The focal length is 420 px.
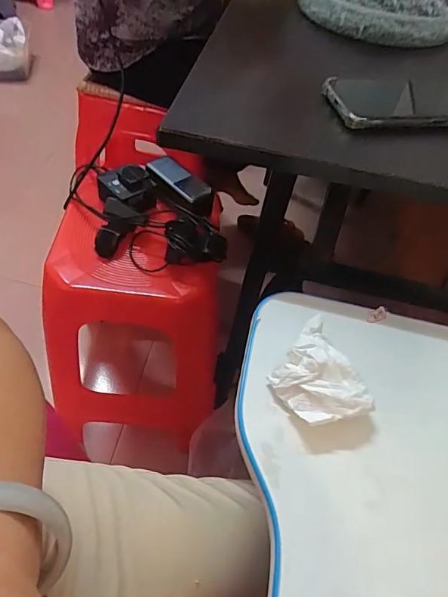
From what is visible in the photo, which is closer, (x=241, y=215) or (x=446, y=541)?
(x=446, y=541)

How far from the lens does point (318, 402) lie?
30.9 cm

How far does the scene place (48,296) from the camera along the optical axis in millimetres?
638

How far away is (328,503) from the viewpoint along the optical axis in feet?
0.935

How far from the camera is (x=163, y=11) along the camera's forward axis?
0.857m

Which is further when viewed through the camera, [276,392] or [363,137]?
[363,137]

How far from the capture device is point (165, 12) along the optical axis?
0.859 m

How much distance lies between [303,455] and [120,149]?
3.206 feet

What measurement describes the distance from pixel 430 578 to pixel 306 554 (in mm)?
79

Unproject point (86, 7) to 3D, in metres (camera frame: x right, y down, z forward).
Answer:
(-0.276, -0.573, 0.868)

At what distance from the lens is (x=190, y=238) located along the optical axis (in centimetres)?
63.7

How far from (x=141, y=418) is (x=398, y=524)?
2.012ft

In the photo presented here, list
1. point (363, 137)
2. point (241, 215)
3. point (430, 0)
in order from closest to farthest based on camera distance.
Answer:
1. point (363, 137)
2. point (430, 0)
3. point (241, 215)

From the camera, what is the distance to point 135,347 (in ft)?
3.612

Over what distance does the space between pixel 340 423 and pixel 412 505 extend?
0.070m

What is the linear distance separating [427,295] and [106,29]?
0.768 m

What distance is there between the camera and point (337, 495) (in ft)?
0.948

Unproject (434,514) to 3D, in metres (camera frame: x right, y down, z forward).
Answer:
(0.143, 0.149, 0.291)

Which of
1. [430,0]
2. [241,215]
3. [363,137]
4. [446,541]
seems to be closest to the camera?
[446,541]

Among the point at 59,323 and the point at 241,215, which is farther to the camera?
the point at 241,215

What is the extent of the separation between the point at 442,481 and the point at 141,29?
0.914 metres

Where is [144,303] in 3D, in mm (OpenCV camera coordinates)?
(-120, 10, 630)

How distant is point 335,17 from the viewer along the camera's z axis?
0.572 m
